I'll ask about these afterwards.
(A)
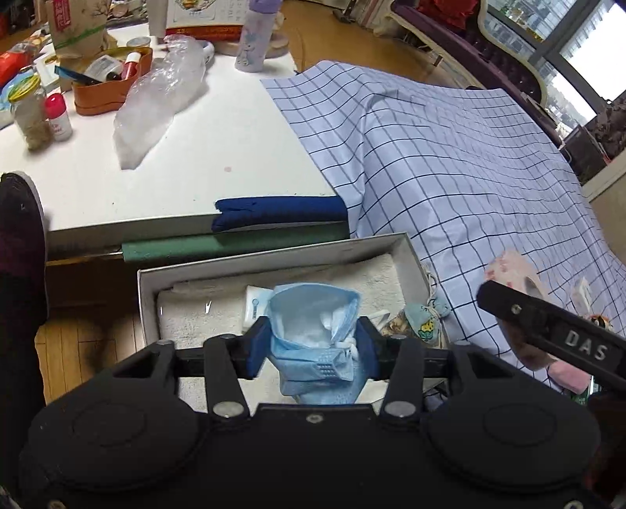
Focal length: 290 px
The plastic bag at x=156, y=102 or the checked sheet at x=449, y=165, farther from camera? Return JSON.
{"answer": "checked sheet"}
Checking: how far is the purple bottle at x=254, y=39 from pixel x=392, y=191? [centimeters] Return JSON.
{"answer_cm": 41.5}
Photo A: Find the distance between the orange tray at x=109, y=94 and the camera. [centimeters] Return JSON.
{"answer_cm": 34.2}
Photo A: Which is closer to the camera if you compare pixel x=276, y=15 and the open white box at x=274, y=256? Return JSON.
{"answer": "open white box at x=274, y=256"}
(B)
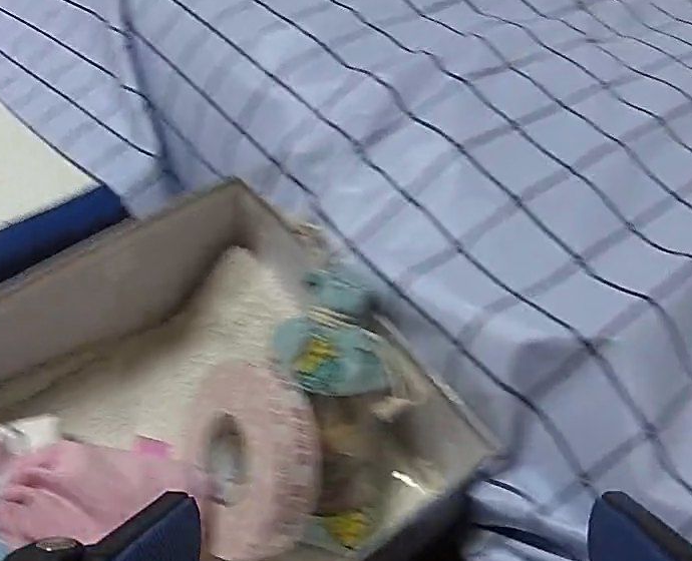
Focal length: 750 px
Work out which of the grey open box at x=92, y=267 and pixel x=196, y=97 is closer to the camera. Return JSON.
{"answer": "grey open box at x=92, y=267"}
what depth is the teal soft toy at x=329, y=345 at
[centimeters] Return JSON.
{"answer_cm": 31.5}
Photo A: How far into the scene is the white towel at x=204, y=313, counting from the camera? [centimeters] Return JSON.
{"answer_cm": 32.3}
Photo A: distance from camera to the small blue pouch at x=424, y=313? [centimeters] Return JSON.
{"answer_cm": 32.3}
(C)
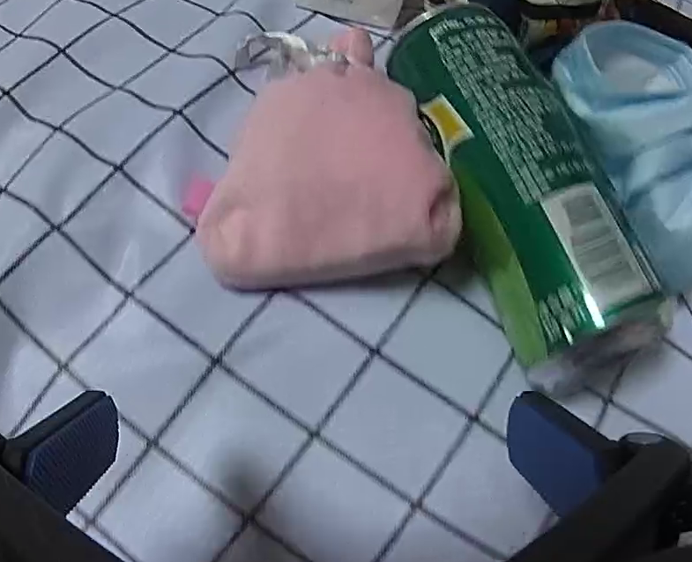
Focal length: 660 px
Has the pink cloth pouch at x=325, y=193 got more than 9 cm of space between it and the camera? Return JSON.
{"answer": true}
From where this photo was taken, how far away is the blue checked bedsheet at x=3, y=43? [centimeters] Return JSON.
{"answer_cm": 28.2}
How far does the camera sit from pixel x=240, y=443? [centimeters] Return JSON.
{"answer_cm": 20.5}
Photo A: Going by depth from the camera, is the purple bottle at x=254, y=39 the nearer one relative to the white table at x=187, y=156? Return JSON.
{"answer": false}
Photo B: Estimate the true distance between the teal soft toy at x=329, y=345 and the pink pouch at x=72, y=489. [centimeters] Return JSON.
{"answer_cm": 12.7}
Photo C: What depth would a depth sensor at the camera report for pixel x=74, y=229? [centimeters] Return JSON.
{"answer_cm": 22.7}
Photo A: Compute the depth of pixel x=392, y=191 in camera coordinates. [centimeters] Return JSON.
{"answer_cm": 41.5}
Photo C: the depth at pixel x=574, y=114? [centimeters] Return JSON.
{"answer_cm": 22.2}
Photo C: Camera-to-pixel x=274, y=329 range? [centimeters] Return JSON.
{"answer_cm": 22.2}
